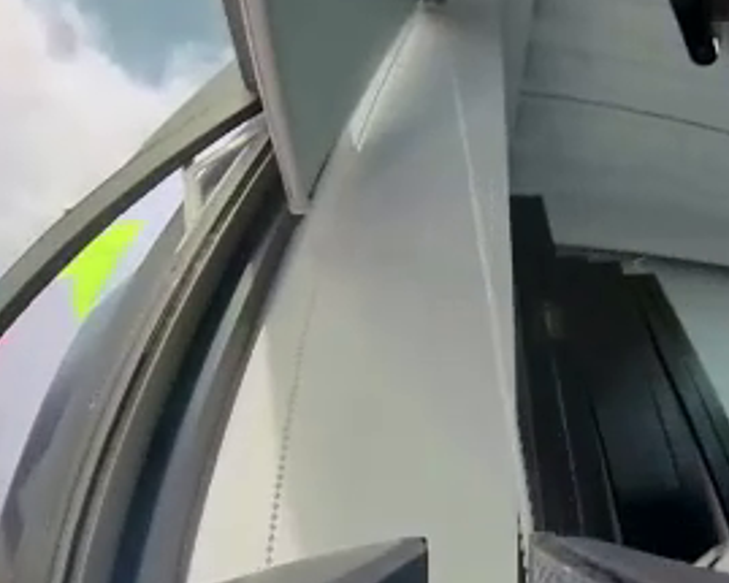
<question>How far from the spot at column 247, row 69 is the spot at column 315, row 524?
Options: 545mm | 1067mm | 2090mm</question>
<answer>545mm</answer>
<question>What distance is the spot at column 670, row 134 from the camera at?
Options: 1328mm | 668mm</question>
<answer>1328mm</answer>
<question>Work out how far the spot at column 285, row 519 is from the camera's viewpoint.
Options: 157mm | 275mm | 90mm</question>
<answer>275mm</answer>
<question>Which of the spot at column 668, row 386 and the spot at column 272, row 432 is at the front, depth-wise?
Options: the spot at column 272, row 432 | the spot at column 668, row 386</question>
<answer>the spot at column 272, row 432</answer>
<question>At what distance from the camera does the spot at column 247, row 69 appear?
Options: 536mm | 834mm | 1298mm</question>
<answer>536mm</answer>
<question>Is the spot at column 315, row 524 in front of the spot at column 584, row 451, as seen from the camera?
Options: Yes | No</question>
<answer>Yes</answer>
